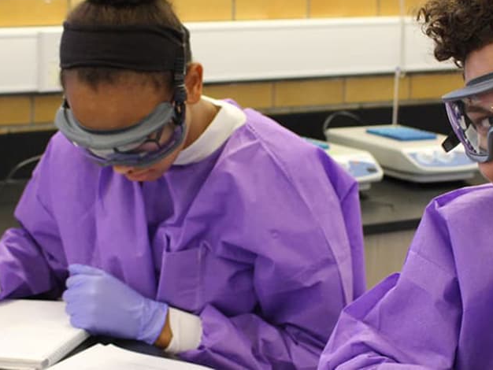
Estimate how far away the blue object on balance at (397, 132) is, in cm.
322.1
